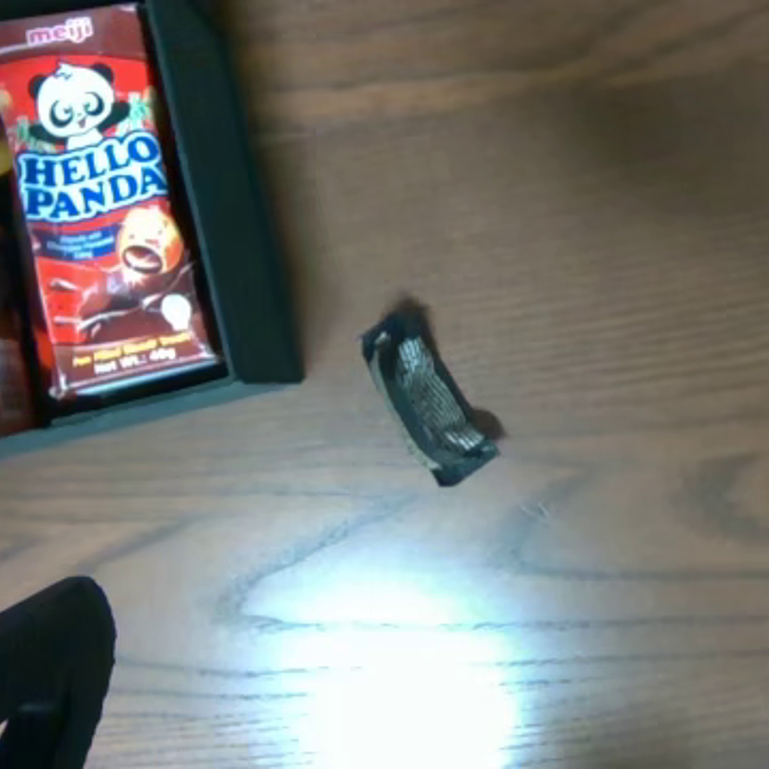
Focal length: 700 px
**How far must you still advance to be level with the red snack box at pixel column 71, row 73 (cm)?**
20.5

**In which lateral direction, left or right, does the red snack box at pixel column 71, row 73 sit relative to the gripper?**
left

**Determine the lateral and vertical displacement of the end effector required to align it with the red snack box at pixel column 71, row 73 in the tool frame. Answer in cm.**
left: 14.0; up: 6.9

